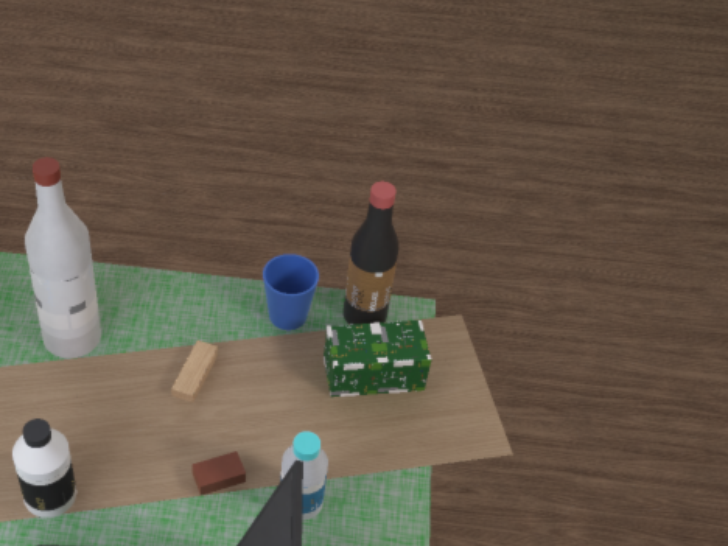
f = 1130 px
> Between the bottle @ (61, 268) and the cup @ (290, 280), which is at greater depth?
the cup
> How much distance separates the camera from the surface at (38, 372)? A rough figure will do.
~141 centimeters
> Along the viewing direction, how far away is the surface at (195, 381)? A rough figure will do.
~140 centimeters
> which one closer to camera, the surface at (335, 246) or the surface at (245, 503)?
the surface at (245, 503)
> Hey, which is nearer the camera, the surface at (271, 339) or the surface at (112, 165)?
the surface at (271, 339)
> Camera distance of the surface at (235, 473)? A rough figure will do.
~132 centimeters
